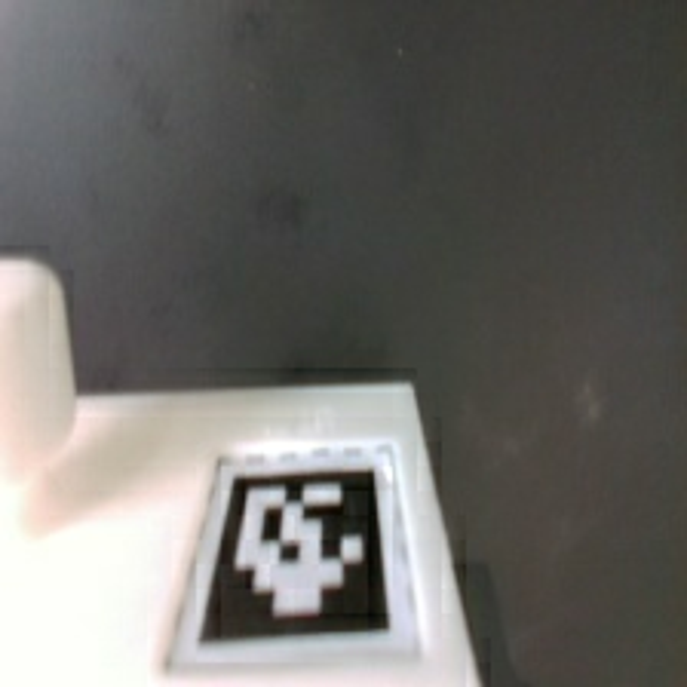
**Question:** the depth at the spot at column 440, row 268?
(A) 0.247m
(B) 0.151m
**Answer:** (B)

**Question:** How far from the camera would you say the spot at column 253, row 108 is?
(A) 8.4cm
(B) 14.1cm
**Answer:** (B)

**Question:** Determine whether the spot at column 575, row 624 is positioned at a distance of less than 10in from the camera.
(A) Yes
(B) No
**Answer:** (A)

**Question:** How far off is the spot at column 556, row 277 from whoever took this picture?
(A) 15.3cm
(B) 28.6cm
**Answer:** (A)

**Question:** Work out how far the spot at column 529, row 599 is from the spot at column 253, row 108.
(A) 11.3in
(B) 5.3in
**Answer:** (B)

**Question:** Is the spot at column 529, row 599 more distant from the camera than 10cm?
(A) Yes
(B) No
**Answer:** (A)

